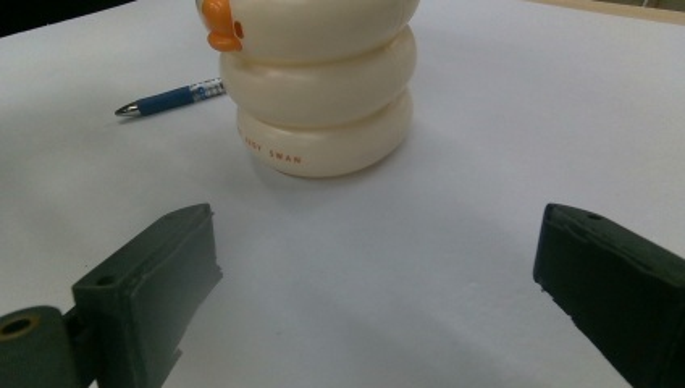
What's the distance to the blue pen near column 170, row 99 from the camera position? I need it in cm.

25.3 cm

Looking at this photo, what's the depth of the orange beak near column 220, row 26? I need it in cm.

13.5 cm

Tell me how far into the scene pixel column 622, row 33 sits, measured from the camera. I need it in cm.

28.9 cm

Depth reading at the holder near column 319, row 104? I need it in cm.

15.3 cm

